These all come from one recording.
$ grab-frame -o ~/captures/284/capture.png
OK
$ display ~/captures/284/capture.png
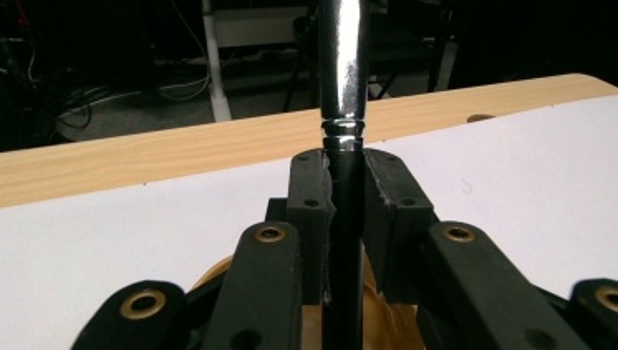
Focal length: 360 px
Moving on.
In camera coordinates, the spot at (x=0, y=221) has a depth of 22.9 centimeters.
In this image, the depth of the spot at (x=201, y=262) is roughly 20.8 centimeters.
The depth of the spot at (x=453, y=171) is 28.4 centimeters.
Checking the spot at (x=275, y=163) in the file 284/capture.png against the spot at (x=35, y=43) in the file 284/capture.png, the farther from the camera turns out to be the spot at (x=35, y=43) in the file 284/capture.png.
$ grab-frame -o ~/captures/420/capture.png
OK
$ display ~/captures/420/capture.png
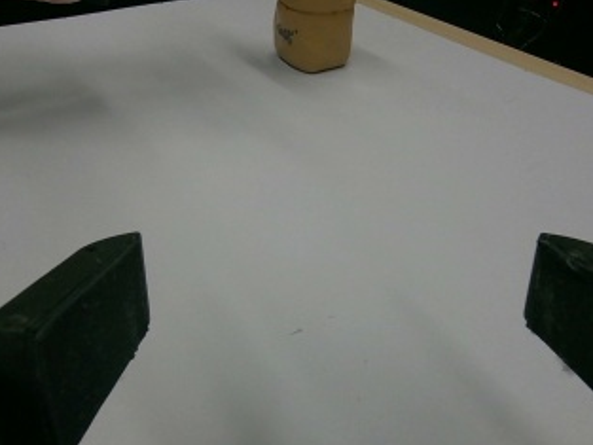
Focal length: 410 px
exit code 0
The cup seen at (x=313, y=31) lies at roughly 38.1 centimeters from the camera.
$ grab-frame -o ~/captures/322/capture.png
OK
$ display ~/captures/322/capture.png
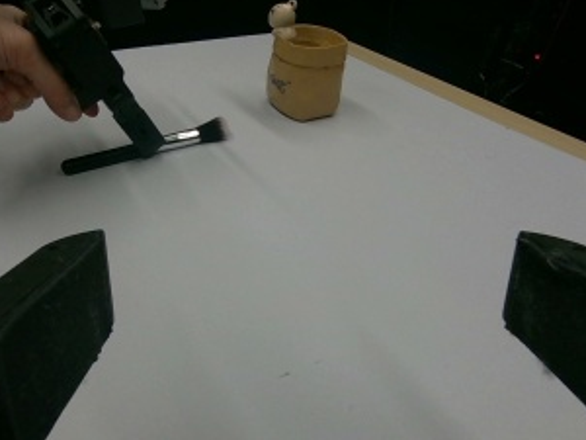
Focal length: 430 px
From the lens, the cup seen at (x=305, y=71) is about 41.1 centimeters away.
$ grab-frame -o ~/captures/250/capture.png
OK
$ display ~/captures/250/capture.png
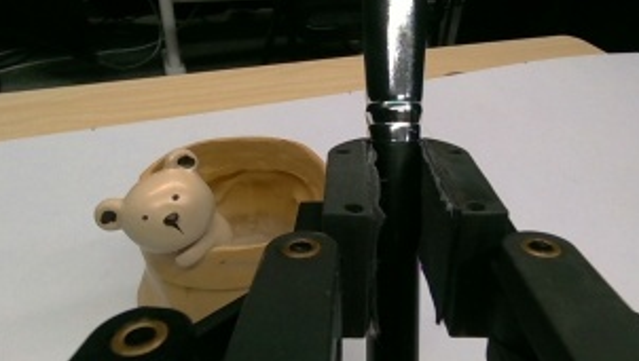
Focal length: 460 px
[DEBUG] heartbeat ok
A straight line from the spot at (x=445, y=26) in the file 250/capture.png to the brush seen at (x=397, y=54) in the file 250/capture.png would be 136.2 centimeters long.
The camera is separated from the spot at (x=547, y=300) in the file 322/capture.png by 8.2 centimeters.
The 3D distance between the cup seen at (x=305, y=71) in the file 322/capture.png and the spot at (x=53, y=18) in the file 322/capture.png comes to 22.3 centimeters.
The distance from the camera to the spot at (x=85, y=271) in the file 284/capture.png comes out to 20.2 centimeters.
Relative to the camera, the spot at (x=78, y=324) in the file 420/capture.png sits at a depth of 6.6 centimeters.
